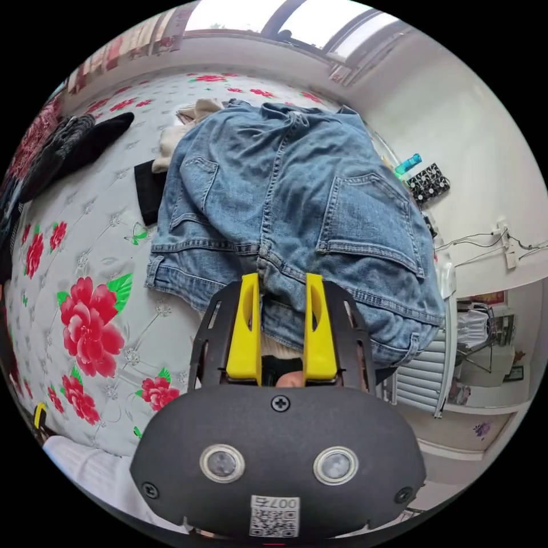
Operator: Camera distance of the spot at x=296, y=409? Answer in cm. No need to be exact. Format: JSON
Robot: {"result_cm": 4}
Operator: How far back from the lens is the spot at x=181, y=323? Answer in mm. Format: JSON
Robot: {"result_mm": 225}
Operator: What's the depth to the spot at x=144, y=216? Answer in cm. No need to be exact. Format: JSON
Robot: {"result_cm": 22}
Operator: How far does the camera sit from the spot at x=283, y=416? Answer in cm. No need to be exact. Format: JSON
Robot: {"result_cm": 4}
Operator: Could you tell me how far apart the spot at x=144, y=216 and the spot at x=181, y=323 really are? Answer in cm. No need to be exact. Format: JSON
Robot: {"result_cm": 20}
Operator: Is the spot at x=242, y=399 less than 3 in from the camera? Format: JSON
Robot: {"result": true}
